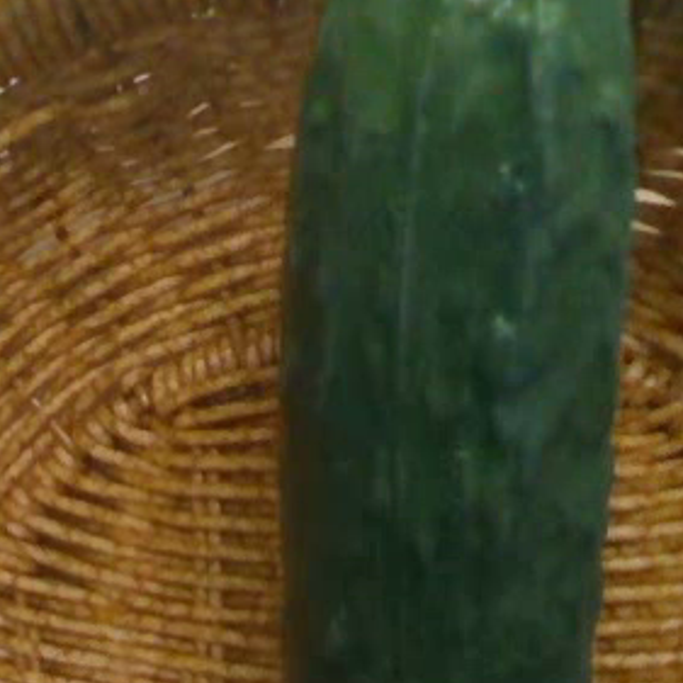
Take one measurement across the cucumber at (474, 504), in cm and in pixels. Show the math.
Real size ≈ 3.2 cm
Opposite edges: (282, 496), (605, 511)
Size in pixels = √((605 - 282)² + (511 - 496)²) = 323 px
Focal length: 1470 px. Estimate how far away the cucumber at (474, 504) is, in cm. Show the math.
Distance from the camera = focal length × real size / size in pixels = 1470 × 3.2 / 323 = 14.6 cm
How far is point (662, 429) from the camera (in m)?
0.223
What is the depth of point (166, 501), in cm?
25.0
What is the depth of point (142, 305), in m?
0.246
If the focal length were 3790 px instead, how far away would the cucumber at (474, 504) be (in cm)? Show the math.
Distance from the camera = focal length × real size / size in pixels = 3790 × 3.2 / 323 = 37.5 cm
